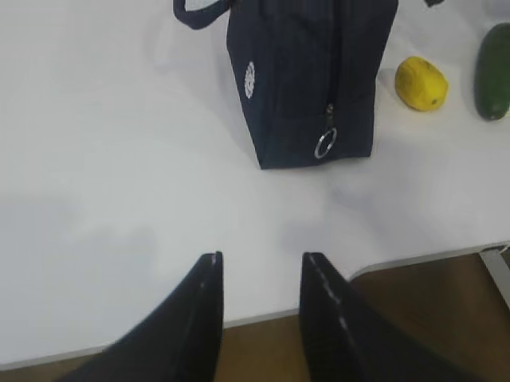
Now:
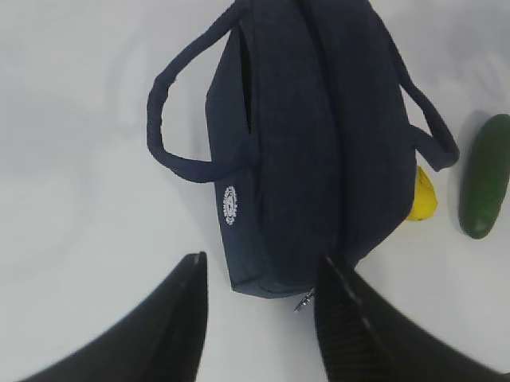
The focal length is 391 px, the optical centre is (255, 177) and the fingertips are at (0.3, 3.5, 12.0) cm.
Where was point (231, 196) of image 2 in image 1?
[250, 72]
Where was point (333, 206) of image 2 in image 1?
out of view
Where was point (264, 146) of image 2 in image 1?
out of view
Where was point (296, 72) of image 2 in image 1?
out of view
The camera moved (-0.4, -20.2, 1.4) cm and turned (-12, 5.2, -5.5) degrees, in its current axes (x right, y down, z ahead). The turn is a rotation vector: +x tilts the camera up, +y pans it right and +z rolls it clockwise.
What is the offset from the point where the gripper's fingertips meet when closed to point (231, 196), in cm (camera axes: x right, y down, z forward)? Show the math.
Match in image 1: (250, 72)
Lens distortion: small
Corrected for the turn = (250, 72) rotated by (12, -5.2, 5.5) degrees = (228, -25)
Disparity in y = -25 - 196 = -221 px
Pixels from centre = -25 - 177 = -202 px
Depth = (focal length * move down - pixels from centre * move ahead) / disparity = (391 * (-20.2) - (-202) * 1.4) / (-221) = (-7898.2 - (-282.8)) / (-221) = -7615.4 / (-221) = 34.5 cm
Right of the camera = (x - centre x) * depth / focal length = (231 - 255) * 34.5 / 391 = -2.1 cm
Down from the camera = (y - centre y) * depth / focal length = (196 - 177) * 34.5 / 391 = 1.7 cm
Offset = (right, down, depth) - fingertips = (-2.1, 1.7, 34.5) - (0.3, 3.5, 12.0) = (-2.4, -1.8, 22.5) cm
Would closing now pinch that exact spot? no
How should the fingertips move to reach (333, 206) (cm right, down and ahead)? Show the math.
Match in image 1: out of view, so can't triangulate
Depth by eye ≈ 23.6 cm
Right of the camera = (x - centre x) * depth / focal length = (333 - 255) * 23.6 / 391 = 4.7 cm
Down from the camera = (y - centre y) * depth / focal length = (206 - 177) * 23.6 / 391 = 1.8 cm
Offset = (right, down, depth) - fingertips = (4.7, 1.8, 23.6) - (0.3, 3.5, 12.0) = (4.4, -1.7, 11.6) cm
Would closing now pinch that exact spot? no
